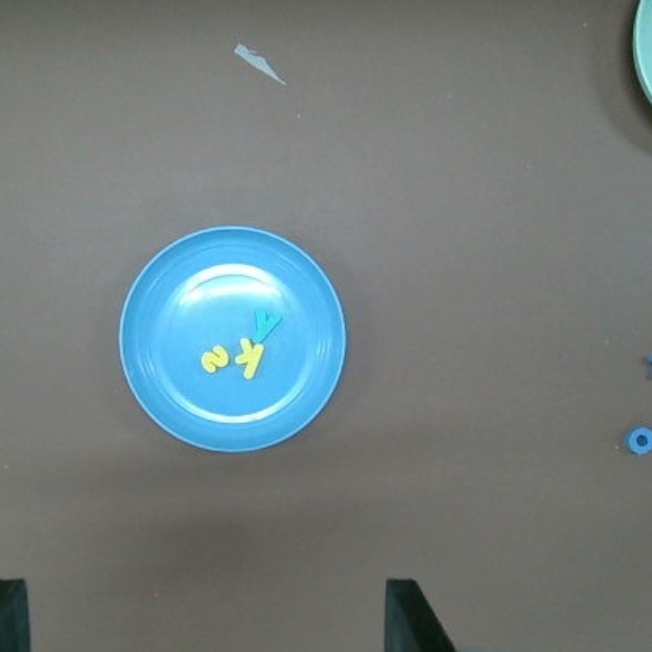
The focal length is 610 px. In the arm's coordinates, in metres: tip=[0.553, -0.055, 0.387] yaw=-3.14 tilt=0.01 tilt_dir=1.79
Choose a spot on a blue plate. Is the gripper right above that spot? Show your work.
Blue plate: pixel (211, 414)
Spot straight below the gripper: (234, 389)
Error right in the picture ≈ -0.021 m
Error up in the picture ≈ -0.022 m
Picture right, in the arm's axes = (cos(yaw), sin(yaw)) = (cos(-3.14), sin(-3.14)) = (-1.000, -0.002)
Picture up, in the arm's axes = (-sin(yaw), cos(yaw)) = (0.002, -1.000)
Move = error right × picture right + error up × picture up = -0.021 × (-1.000, -0.002) + (-0.022) × (0.002, -1.000) = (0.021, 0.022) m
New position = tip + move = (0.553, -0.055) + (0.021, 0.022) = (0.574, -0.033) m
Distance to move = √(0.021² + 0.022²) = 0.030 m
Lined up (within 0.02 m)? 0.030 ≥ 0.02, so no
